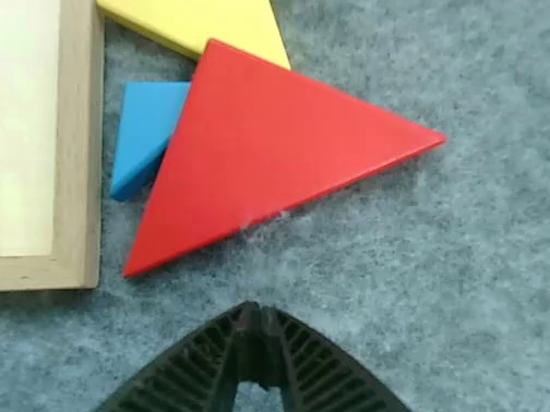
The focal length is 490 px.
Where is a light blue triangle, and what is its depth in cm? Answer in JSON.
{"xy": [152, 106], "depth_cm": 13.7}
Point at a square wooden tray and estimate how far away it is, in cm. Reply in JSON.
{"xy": [15, 27], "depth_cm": 15.2}
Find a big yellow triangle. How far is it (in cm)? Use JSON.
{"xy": [181, 4], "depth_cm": 14.2}
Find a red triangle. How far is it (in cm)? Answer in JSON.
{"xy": [268, 138], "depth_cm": 12.7}
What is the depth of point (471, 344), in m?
0.13
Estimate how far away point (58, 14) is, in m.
0.15
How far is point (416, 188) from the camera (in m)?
0.14
